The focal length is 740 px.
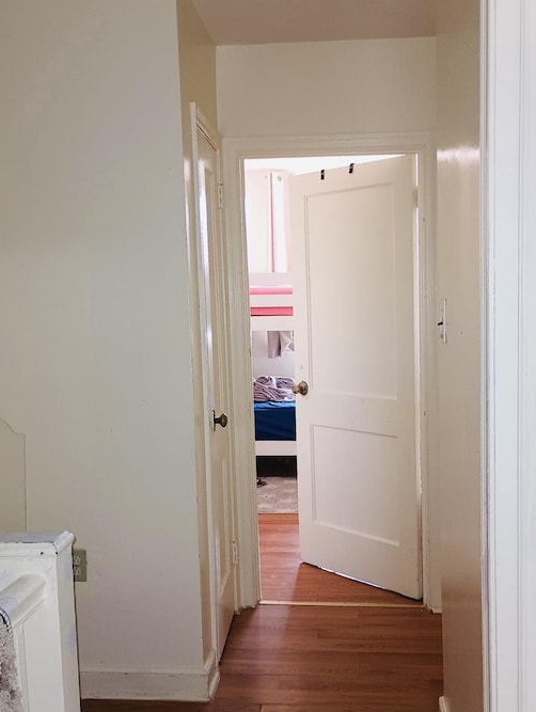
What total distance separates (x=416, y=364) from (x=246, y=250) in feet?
3.00

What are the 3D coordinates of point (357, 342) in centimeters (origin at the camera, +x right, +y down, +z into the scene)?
(43, -7, 355)

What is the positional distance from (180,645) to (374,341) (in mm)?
1615

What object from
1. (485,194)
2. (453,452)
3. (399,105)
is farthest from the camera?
(399,105)

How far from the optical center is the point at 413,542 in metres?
3.35

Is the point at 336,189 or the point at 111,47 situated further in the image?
the point at 336,189

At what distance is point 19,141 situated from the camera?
252cm

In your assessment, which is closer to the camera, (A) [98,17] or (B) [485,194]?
(B) [485,194]

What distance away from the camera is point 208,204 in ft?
9.79

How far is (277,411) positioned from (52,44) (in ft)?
12.1

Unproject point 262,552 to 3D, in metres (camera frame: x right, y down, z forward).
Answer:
(-0.03, 1.10, 4.10)

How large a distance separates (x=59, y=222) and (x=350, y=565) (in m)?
2.19

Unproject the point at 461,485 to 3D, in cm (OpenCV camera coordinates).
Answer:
(48, 32, 181)

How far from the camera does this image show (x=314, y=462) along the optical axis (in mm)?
3834

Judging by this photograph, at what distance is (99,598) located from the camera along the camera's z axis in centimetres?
263

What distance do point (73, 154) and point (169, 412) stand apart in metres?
0.92

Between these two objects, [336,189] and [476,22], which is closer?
[476,22]

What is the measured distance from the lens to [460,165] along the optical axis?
1751mm

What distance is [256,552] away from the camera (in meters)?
3.39

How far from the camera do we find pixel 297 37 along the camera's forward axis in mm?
3077

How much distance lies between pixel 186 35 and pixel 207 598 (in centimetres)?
198

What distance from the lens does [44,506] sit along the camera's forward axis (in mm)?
2626

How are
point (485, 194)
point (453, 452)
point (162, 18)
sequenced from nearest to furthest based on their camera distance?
point (485, 194)
point (453, 452)
point (162, 18)
